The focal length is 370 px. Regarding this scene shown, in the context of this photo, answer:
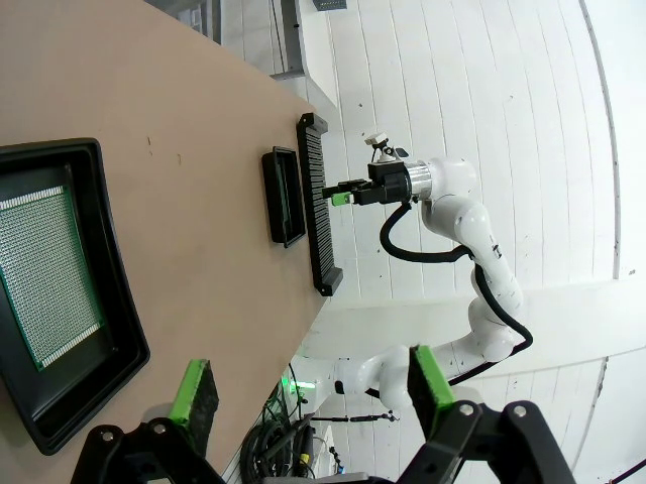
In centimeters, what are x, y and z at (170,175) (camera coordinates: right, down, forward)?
(-16.5, -7.7, 37.2)

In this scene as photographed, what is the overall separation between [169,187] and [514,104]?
6.728 feet

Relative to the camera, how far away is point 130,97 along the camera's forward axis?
0.302 meters

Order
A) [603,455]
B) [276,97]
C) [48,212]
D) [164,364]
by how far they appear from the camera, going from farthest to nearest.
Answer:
[603,455] → [276,97] → [164,364] → [48,212]

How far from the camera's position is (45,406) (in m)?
0.187

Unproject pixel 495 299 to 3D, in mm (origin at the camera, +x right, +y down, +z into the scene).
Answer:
(387, 120, 744)

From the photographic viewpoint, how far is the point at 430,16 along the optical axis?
1786mm

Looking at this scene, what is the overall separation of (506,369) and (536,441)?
2.322 meters

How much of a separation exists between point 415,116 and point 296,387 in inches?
61.81

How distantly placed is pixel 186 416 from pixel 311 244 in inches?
32.66

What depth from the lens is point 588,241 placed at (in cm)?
181.7

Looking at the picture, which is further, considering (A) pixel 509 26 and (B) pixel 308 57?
(A) pixel 509 26

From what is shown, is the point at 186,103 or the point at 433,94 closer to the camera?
the point at 186,103

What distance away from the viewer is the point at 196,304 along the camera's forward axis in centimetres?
40.9

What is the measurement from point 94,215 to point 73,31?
162 millimetres

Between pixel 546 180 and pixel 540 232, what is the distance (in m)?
0.305

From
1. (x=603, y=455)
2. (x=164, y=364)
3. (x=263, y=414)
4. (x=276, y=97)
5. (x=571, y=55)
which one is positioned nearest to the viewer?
(x=164, y=364)

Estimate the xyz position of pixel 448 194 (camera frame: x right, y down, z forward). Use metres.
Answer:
(0.269, -0.110, 0.734)

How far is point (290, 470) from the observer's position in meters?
0.973

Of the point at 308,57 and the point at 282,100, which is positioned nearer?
the point at 282,100

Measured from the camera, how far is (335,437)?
2402mm

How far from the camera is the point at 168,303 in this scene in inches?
14.01

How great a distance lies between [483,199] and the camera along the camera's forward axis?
6.266 feet
